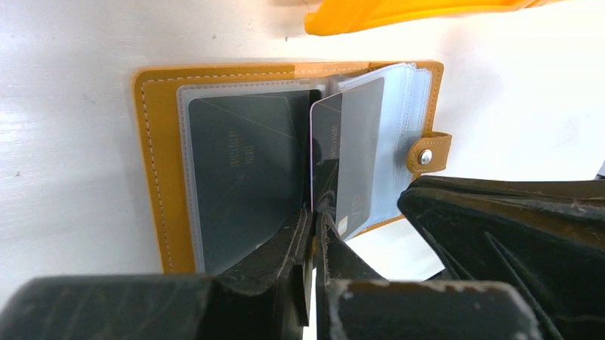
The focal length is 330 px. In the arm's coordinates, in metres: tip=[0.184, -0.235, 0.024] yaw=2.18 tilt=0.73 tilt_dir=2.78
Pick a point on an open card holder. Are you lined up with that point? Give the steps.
Open card holder: at (155, 162)
Spot straight below the gripper: (300, 205)
Offset right in the picture ≈ -0.056 m
Offset up in the picture ≈ 0.039 m
Picture right, in the arm's axes = (cos(yaw), sin(yaw)) = (cos(2.18), sin(2.18)) = (-0.572, 0.820)
Picture up, in the arm's axes = (-sin(yaw), cos(yaw)) = (-0.820, -0.572)
Move = offset right × picture right + offset up × picture up = -0.056 × (-0.572, 0.820) + 0.039 × (-0.820, -0.572) = (0.000, -0.068) m
New position = tip + move = (0.184, -0.235) + (0.000, -0.068) = (0.184, -0.303) m
Length of the move = √(0.000² + (-0.068)²) = 0.068 m
Lined up (within 0.02 m)? 0.068 ≥ 0.02, so no
